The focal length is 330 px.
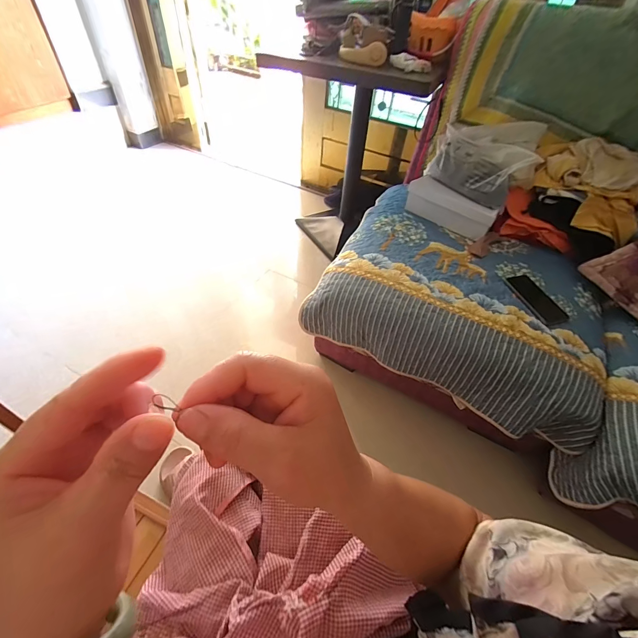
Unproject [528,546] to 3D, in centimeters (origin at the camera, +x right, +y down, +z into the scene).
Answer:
(15.6, 16.9, 24.2)

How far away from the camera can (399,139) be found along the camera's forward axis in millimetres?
1734

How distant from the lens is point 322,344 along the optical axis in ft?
3.598

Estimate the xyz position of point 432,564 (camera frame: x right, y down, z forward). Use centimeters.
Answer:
(9.7, 21.1, 28.0)

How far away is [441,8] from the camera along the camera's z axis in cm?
97.6

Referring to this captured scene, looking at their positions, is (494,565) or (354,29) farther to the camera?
(354,29)

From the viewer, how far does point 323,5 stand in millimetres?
1104

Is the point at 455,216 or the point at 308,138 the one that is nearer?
the point at 455,216

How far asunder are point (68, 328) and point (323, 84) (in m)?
1.515

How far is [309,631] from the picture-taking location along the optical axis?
0.998 ft

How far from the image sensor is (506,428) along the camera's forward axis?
788 millimetres

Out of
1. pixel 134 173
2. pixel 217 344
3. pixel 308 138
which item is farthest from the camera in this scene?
pixel 134 173

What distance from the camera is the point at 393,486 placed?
220mm

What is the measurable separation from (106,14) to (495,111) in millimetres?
2063

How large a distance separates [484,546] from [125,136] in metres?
2.635

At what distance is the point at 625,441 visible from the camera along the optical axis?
67.9 centimetres

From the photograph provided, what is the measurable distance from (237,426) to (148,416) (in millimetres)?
39

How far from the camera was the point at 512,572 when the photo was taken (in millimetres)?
224

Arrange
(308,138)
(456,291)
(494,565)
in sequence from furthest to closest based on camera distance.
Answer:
(308,138) > (456,291) > (494,565)

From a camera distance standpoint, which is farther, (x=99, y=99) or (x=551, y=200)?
(x=99, y=99)

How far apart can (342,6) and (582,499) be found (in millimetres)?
1605

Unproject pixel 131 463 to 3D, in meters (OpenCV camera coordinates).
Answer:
(-0.077, 0.059, 0.134)

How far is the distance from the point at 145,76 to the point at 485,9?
6.380 ft
